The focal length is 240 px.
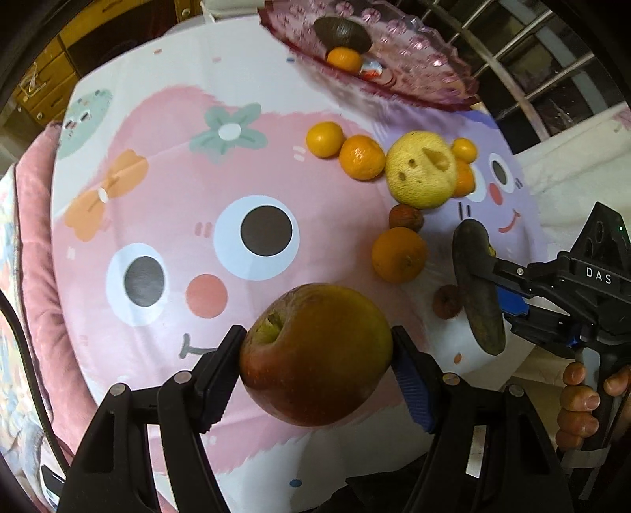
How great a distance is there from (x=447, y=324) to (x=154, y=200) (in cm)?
29.7

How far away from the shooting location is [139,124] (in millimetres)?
168

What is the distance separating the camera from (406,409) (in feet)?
0.65

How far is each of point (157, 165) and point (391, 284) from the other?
23.6cm

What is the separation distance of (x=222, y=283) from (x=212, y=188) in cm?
7.9

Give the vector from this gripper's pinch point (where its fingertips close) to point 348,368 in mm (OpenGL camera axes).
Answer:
(12, 0, 52)

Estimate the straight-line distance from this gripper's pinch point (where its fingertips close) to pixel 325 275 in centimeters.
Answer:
6.9

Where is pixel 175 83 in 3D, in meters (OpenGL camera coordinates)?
(-0.156, 0.208, -0.180)

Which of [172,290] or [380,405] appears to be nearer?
[172,290]

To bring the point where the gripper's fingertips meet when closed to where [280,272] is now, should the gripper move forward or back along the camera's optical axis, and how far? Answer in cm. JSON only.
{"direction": "forward", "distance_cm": 5.5}

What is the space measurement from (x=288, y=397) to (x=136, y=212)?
19.3 centimetres

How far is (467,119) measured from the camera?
0.869ft

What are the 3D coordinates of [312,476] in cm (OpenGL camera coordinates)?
(-0.1, -20.2, -17.0)

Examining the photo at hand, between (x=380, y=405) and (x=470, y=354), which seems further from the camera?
(x=470, y=354)

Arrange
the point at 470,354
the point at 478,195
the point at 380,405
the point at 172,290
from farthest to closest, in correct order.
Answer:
the point at 478,195 → the point at 470,354 → the point at 380,405 → the point at 172,290

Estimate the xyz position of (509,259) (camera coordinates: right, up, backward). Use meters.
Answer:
(0.262, 0.011, -0.248)

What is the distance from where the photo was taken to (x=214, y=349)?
0.17 m

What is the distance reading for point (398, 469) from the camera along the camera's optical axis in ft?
0.62

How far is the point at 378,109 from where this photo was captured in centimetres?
22.6

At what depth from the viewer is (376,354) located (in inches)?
3.38

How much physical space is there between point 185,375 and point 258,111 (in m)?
0.23

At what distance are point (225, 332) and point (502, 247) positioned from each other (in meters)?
0.33

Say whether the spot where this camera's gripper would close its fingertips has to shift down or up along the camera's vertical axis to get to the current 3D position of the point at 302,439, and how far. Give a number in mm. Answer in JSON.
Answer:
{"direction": "down", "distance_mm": 115}

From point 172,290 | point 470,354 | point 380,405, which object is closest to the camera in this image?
point 172,290

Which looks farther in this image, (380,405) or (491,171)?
(491,171)

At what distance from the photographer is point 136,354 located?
0.15m

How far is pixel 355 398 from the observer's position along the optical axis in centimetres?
8.2
